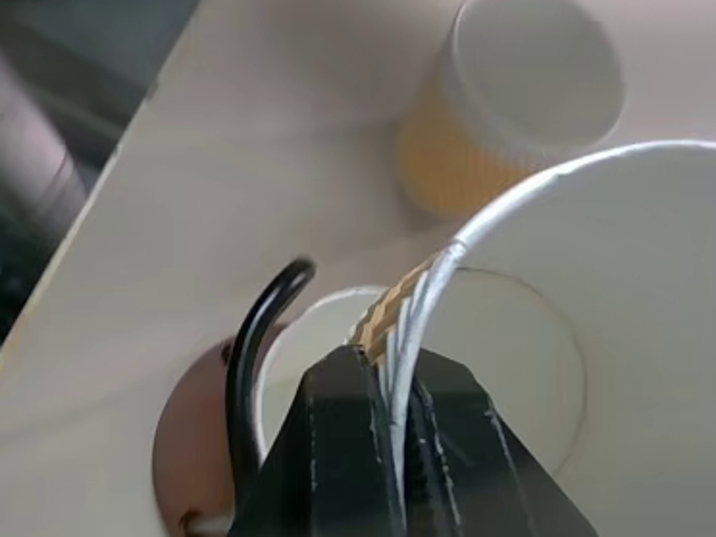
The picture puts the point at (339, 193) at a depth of 0.327m.
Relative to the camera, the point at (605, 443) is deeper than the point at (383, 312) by 0.057m.
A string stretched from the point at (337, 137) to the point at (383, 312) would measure 0.257m.
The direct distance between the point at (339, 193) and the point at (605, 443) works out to 0.201m.
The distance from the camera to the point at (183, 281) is 0.292m.
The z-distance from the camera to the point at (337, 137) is 0.336m.
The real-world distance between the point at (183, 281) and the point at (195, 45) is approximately 0.107m.
